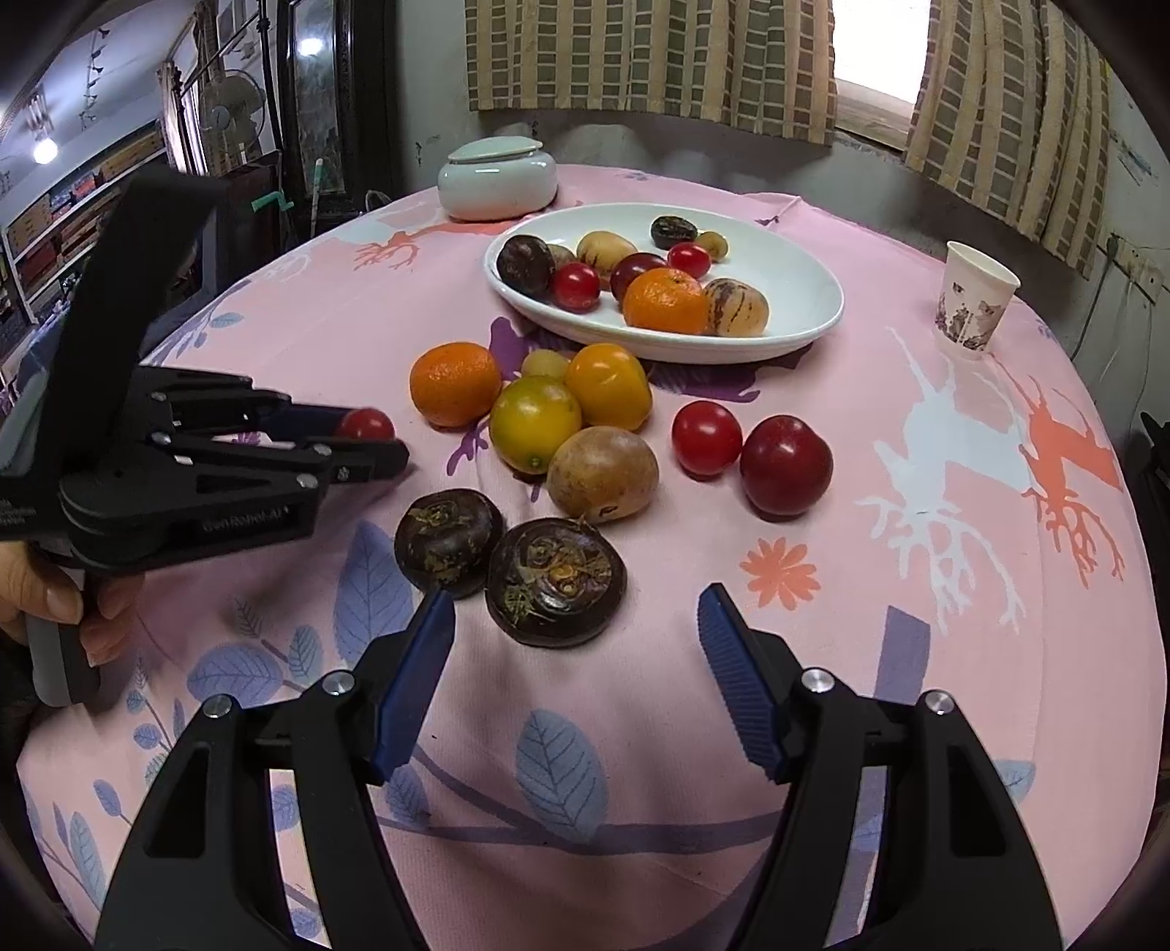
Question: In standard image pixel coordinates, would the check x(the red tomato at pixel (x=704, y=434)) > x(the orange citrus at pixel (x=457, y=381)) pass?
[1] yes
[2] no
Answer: 1

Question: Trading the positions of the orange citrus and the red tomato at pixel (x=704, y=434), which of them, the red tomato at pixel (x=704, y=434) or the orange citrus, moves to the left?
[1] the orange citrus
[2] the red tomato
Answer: 2

